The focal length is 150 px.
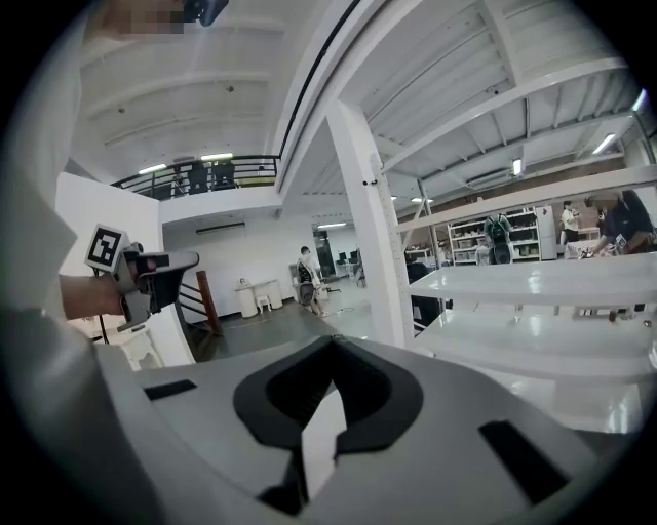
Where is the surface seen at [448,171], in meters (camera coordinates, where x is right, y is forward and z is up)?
(0.968, 1.007, 0.747)

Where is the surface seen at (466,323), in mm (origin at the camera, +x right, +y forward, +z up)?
(1070, 954, -498)

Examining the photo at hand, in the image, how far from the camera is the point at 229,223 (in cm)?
359.6

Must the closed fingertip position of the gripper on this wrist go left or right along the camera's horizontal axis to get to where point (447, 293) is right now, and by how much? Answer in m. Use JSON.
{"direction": "right", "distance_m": 0.653}

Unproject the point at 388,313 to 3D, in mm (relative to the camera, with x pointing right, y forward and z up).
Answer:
(399, 1028, -369)

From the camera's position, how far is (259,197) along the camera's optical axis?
2912mm

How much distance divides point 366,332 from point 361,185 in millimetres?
2183

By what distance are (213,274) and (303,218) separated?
3049 millimetres

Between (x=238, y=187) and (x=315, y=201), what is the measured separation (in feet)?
6.439

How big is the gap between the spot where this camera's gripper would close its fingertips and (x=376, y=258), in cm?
97.9

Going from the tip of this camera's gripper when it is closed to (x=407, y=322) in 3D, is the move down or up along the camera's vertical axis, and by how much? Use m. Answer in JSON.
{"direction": "down", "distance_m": 0.404}

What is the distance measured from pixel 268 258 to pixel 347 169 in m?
3.697

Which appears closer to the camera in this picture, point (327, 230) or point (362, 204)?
point (362, 204)

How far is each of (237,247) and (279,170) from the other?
2425 millimetres

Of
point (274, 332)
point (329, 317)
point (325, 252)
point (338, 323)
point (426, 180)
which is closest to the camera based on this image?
point (426, 180)

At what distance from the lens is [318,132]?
135.6 cm

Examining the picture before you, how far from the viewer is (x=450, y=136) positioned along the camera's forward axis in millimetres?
558

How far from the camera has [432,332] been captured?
1.023 m

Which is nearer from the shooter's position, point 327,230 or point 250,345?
point 250,345

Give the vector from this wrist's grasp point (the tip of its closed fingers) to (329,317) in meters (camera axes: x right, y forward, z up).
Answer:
(-0.059, 3.213, -1.198)

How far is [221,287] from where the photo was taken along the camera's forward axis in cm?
356.1

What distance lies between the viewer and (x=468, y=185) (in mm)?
3311

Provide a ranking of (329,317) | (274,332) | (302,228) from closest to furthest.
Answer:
(274,332) → (329,317) → (302,228)

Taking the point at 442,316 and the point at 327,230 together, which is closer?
the point at 442,316

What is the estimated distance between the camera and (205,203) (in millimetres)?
2419

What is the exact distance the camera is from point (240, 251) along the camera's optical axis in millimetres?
3822

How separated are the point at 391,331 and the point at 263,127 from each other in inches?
254.82
